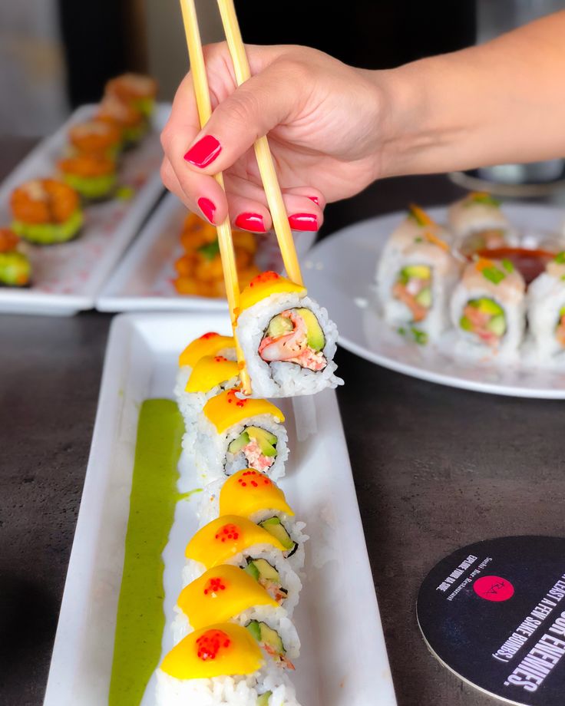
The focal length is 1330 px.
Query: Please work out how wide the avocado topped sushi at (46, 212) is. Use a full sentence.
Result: To fit around the avocado topped sushi at (46, 212), the fingers should spread 4.3 cm.
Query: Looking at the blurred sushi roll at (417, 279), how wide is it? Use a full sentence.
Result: To fit around the blurred sushi roll at (417, 279), the fingers should spread 3.9 cm.
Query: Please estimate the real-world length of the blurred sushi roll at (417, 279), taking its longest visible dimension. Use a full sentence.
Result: Lengthwise, the blurred sushi roll at (417, 279) comes in at around 6.5 cm.
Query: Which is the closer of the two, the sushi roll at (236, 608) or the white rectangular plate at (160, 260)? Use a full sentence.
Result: The sushi roll at (236, 608) and the white rectangular plate at (160, 260) differ in depth, and the closer of them is the sushi roll.
